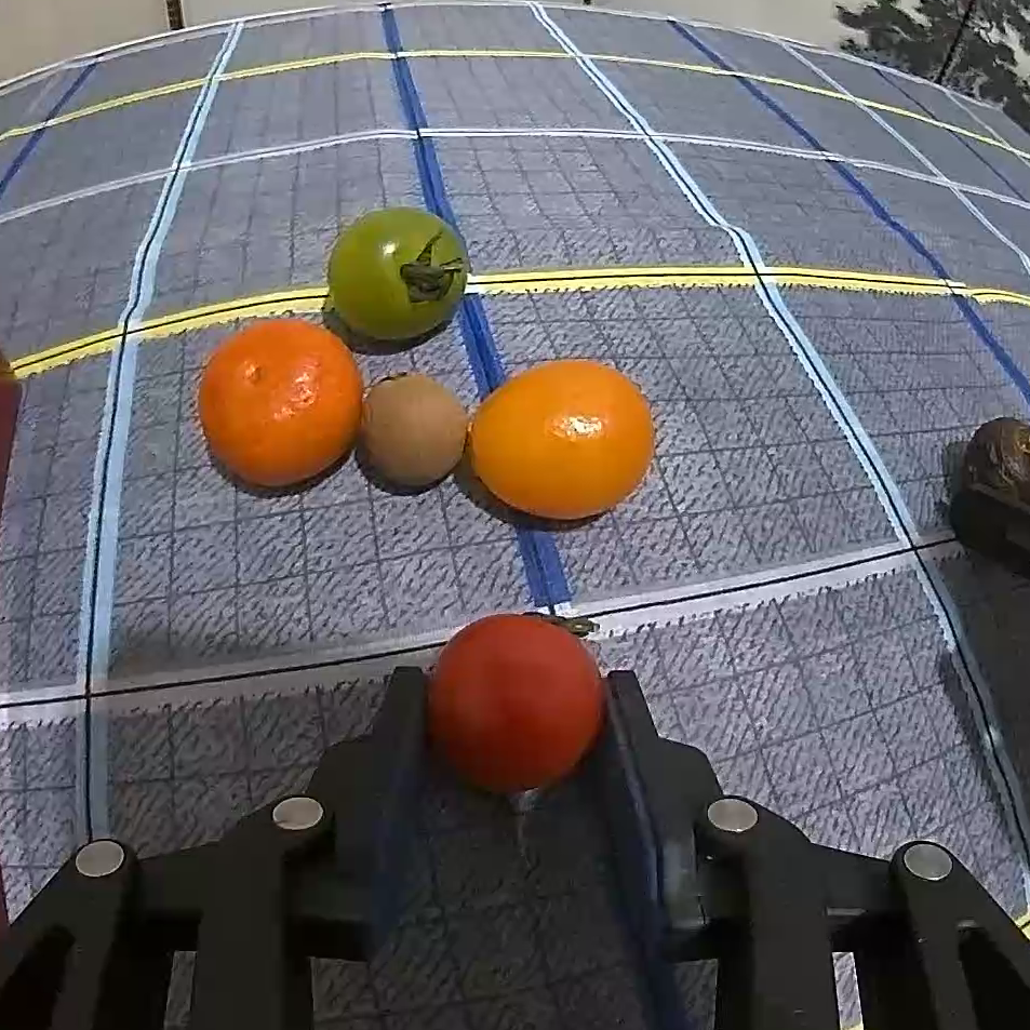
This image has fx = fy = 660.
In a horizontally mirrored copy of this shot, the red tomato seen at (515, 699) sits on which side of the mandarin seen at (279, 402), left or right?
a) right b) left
b) left
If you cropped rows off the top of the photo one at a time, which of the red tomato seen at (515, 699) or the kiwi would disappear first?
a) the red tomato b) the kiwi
b) the kiwi
